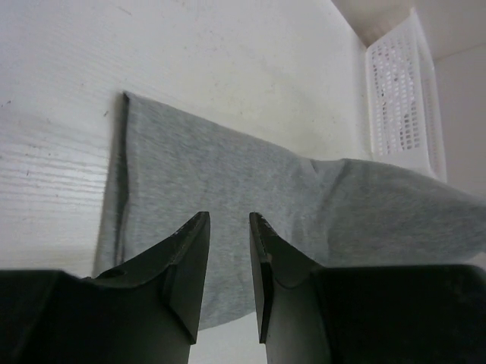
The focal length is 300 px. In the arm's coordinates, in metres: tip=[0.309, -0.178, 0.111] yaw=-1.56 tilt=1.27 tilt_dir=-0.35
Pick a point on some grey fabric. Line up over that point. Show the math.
Grey fabric: pixel (350, 212)
Spot straight below the gripper: (131, 229)
Error right in the picture ≈ 0.243 m
Error up in the picture ≈ 0.029 m
Picture right, in the arm's axes = (cos(yaw), sin(yaw)) = (cos(-1.56), sin(-1.56)) = (0.011, -1.000)
Picture up, in the arm's axes = (-sin(yaw), cos(yaw)) = (1.000, 0.011)
Move = error right × picture right + error up × picture up = 0.243 × (0.011, -1.000) + 0.029 × (1.000, 0.011) = (0.032, -0.243) m
Goal = tip + move = (0.309, -0.178) + (0.032, -0.243) = (0.341, -0.421) m
Length of the move = √(0.032² + (-0.243)²) = 0.245 m
Lined up before moving (within 0.02 m)? 0.245 ≥ 0.02, so no
